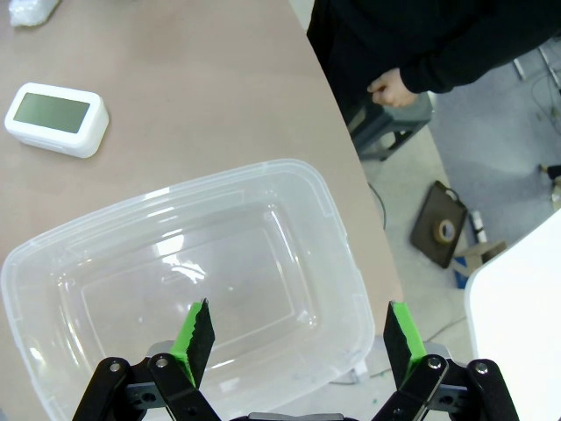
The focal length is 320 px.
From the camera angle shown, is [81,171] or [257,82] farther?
[257,82]

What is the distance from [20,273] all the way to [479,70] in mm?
681

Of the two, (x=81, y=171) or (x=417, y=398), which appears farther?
(x=81, y=171)

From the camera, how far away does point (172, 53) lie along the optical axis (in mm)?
381

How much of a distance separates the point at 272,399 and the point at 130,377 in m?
0.194

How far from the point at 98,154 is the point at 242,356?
29.6 centimetres

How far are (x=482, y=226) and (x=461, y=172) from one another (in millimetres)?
337

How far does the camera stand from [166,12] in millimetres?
389

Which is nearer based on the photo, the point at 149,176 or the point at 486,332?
the point at 149,176

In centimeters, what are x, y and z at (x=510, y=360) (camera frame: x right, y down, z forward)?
(45.1, 28.0, 46.2)

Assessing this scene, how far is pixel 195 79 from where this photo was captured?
383mm

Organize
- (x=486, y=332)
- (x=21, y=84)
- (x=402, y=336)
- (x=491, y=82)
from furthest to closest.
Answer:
(x=491, y=82)
(x=486, y=332)
(x=21, y=84)
(x=402, y=336)

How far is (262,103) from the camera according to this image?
1.310 ft

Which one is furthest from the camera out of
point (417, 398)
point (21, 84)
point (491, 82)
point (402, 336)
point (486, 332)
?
point (491, 82)

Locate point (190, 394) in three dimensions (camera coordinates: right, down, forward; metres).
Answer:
(-0.025, 0.049, 0.077)

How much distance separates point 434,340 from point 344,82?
135.5 centimetres

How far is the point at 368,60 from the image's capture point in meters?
0.561

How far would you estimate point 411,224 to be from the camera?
4.793 feet

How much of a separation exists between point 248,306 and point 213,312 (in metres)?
0.041

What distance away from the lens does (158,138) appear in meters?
0.360

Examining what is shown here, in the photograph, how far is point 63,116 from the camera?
293mm

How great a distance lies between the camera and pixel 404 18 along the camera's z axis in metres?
0.437

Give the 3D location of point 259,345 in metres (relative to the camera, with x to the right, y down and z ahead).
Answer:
(-0.026, 0.149, 0.350)
